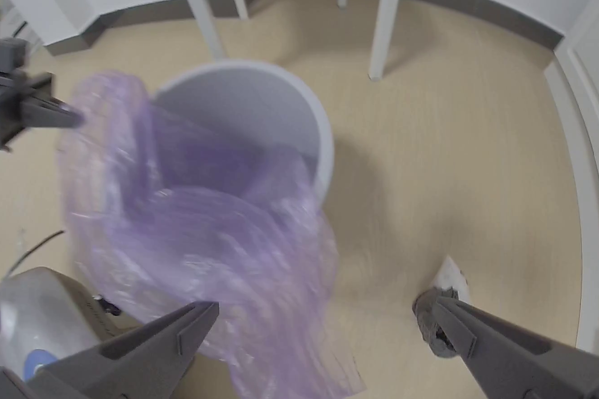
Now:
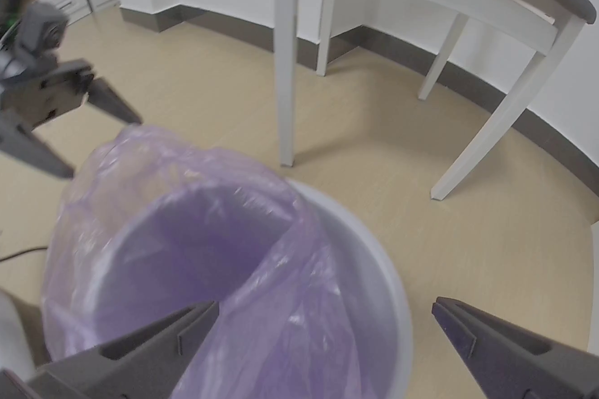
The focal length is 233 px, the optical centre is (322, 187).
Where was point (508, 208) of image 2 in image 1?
[449, 70]
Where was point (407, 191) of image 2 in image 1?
[347, 80]
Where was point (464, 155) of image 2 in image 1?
[378, 28]
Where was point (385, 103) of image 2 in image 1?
[309, 21]
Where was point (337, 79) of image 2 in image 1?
[261, 17]
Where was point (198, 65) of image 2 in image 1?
[135, 56]
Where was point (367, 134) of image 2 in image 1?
[299, 49]
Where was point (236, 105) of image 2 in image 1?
[180, 72]
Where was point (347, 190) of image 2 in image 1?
hidden
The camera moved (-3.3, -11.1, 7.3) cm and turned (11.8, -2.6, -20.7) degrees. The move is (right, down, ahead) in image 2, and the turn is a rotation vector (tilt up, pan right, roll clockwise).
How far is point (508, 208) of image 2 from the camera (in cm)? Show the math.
Match in image 1: (449, 70)
Lens distortion: too large to triangulate
Depth by eye ≈ 49.5 cm
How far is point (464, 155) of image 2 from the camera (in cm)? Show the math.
Match in image 1: (378, 28)
Lens distortion: too large to triangulate
Depth by eye ≈ 38.4 cm
